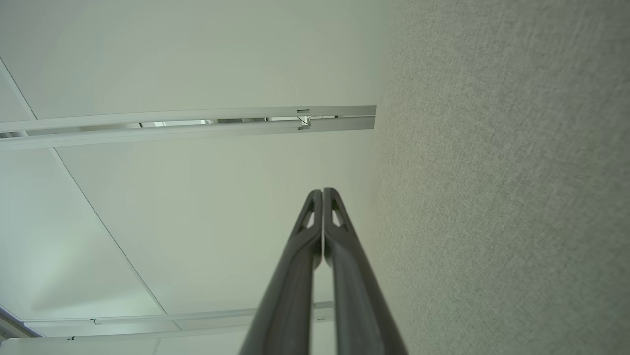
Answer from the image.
**Question:** Please compare point [226, 274] and point [462, 102] and say which is nearer to the camera.
**Answer:** Point [462, 102]

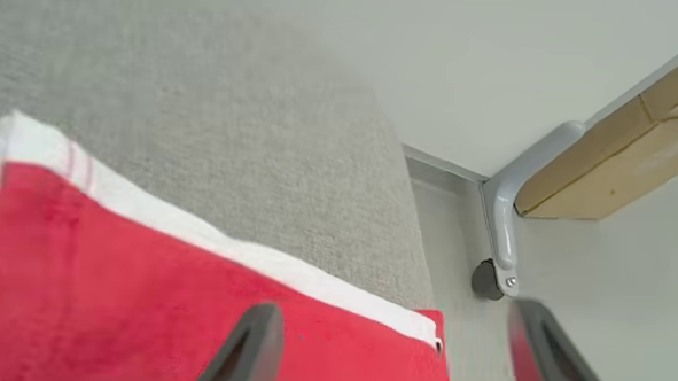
**Question:** Please compare point [333, 184] and point [344, 113] and say which is nearer to the camera.
**Answer:** Point [333, 184]

